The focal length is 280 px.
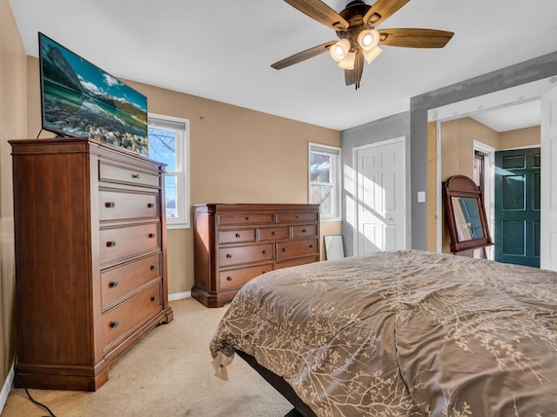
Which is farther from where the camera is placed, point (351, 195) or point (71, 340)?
point (351, 195)

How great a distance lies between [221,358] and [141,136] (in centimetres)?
203

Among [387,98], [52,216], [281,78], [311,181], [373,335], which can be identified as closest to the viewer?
[373,335]

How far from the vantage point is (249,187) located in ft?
12.7

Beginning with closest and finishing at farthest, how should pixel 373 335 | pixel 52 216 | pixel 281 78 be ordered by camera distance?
pixel 373 335
pixel 52 216
pixel 281 78

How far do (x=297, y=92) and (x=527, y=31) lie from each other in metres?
2.03

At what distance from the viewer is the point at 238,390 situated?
1655 millimetres

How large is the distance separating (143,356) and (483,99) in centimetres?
399

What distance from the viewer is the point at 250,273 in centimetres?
327

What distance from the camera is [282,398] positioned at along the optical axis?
159cm

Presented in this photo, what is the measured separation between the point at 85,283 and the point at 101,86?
57.3 inches

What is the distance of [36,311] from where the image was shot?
1591 millimetres

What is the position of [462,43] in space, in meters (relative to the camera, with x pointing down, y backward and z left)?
(-1.40, -2.45, -1.55)

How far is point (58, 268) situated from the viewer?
1595 mm

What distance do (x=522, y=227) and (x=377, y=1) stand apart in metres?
5.24

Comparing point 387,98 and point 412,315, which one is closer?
point 412,315

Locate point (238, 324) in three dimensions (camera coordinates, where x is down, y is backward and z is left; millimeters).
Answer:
(585, -1411, 203)

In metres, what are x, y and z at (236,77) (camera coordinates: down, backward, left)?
(-1.37, -2.94, 0.44)

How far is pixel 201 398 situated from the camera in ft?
5.19

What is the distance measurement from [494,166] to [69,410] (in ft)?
21.2

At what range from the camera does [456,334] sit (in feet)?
2.68

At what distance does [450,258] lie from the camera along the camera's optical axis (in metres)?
1.85
